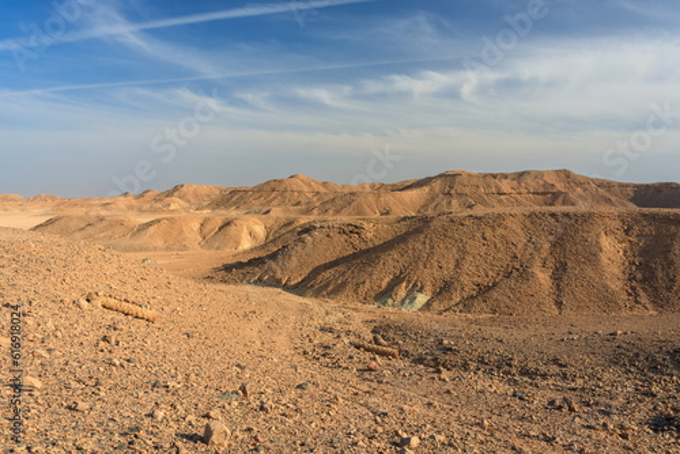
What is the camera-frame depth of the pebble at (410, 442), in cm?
557.0
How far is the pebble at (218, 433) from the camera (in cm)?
498.6
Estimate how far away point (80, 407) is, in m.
5.125
